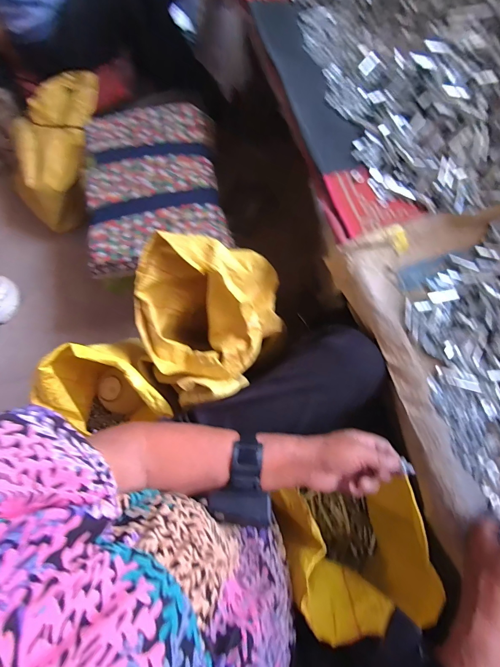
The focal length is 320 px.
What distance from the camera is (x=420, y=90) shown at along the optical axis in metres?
0.539

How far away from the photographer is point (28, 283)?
111.7 centimetres

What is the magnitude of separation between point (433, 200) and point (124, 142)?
0.733 m

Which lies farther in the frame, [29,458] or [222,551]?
[222,551]

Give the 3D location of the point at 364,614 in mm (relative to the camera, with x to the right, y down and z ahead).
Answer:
(151, 369, 422)

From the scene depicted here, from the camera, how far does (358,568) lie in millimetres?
592

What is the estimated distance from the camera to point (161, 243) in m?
0.589

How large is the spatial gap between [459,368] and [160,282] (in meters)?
0.510

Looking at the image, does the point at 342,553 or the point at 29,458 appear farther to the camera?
the point at 342,553

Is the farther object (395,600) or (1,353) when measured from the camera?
(1,353)

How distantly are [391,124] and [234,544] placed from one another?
0.677 metres

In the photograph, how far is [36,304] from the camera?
1.074 m

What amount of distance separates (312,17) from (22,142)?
2.769 ft

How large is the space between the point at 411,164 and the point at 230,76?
2.033ft

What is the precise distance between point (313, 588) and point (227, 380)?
329mm

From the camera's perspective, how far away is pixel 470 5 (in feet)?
1.849

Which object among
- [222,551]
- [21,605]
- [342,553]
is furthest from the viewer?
[342,553]

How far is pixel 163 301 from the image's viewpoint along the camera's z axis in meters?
0.618

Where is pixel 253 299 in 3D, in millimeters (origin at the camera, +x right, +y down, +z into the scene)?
(6, -69, 651)

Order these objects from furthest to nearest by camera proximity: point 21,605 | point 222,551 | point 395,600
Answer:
point 395,600
point 222,551
point 21,605

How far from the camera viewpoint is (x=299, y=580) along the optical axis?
43.2cm

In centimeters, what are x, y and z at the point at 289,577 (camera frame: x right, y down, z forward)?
(5.5, 33.9, 44.6)

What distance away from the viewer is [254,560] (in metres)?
0.372
